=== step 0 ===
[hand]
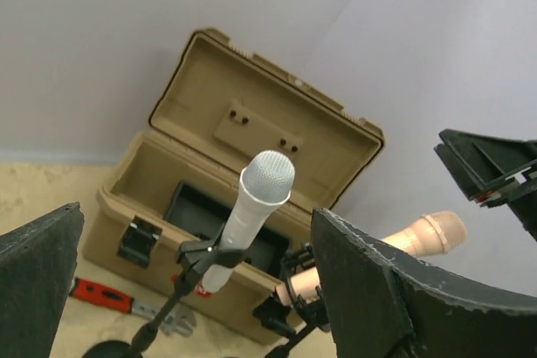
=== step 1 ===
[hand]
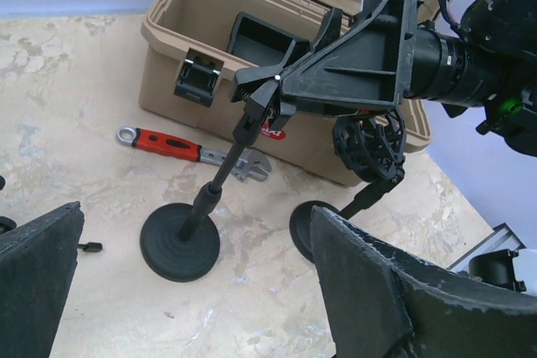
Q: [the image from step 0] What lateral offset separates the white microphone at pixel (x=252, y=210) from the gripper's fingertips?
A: 0.041 m right
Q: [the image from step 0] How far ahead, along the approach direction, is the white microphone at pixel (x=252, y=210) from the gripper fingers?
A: 0.112 m
